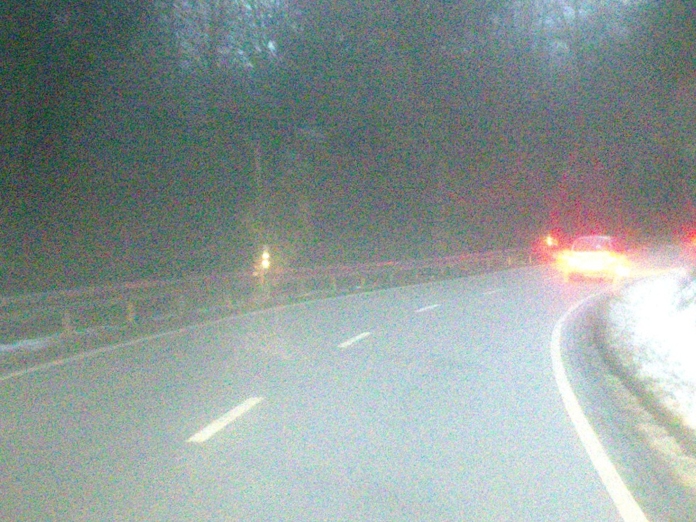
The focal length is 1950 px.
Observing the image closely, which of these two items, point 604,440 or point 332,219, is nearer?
point 604,440

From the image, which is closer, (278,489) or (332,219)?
(278,489)

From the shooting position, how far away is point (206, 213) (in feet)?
191

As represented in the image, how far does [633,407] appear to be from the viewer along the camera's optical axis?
18.9m

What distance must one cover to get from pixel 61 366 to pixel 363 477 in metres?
10.1

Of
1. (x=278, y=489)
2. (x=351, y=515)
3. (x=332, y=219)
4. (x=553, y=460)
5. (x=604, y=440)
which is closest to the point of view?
(x=351, y=515)

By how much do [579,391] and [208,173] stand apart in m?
39.0

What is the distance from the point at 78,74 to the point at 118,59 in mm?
3845

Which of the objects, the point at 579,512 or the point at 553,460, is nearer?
the point at 579,512

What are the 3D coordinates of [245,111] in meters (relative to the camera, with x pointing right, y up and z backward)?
(-2.98, 4.32, -56.87)

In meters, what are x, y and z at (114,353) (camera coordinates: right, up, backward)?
(-2.94, -1.15, -24.64)

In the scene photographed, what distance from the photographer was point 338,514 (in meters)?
10.9

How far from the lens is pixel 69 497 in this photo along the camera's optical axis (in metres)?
11.4

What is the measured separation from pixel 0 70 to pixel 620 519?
26460mm

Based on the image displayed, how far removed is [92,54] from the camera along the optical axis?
4242 cm

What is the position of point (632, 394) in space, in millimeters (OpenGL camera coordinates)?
(2947, -1372, -20099)

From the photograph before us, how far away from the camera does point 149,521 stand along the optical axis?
10.5 metres

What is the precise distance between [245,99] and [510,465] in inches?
1724

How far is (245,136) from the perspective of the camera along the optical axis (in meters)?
57.0

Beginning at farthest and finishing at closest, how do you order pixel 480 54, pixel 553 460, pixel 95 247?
pixel 480 54, pixel 95 247, pixel 553 460

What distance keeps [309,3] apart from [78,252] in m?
16.0

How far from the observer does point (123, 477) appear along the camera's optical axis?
40.8 ft

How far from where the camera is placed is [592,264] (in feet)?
200
